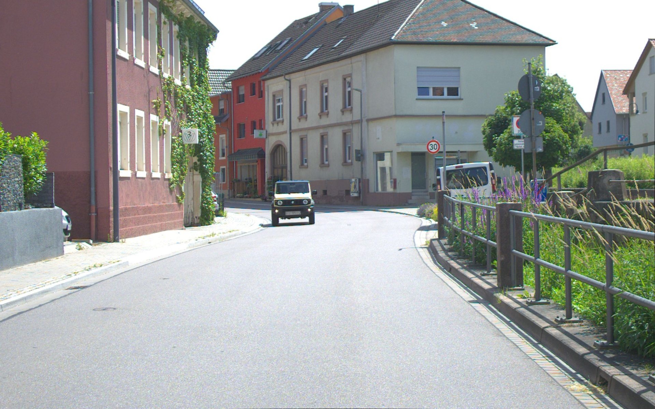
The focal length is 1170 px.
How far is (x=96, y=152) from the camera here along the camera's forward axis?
95.2 feet

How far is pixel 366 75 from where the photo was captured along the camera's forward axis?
221ft

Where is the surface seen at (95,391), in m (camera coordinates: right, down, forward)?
(-1.70, 1.40, 8.64)

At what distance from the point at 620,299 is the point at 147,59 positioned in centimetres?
2426

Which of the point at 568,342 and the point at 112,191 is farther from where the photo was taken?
the point at 112,191

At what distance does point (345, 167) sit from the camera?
70.3 m

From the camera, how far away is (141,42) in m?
31.7

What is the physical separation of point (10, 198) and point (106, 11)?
9827 mm

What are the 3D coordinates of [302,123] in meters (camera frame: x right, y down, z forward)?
(-1.51, -5.05, 76.78)

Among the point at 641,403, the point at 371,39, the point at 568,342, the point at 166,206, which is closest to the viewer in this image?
the point at 641,403

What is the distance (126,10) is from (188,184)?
9726mm

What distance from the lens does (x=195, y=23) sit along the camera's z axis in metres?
39.7

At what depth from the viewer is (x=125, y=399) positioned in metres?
8.09

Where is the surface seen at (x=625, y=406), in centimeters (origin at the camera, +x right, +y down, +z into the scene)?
(206, 140, 801)

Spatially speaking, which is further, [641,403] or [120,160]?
[120,160]

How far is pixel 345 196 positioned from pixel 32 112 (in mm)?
42543

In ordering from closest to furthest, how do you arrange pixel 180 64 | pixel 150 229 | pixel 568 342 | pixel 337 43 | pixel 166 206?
pixel 568 342 → pixel 150 229 → pixel 166 206 → pixel 180 64 → pixel 337 43

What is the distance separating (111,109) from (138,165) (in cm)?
253

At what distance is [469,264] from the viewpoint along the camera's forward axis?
19.4 m

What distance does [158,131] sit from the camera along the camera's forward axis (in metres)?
33.8

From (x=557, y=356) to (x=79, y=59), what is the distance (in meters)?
20.8

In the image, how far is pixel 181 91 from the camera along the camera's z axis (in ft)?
123

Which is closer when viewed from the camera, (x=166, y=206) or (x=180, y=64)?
(x=166, y=206)
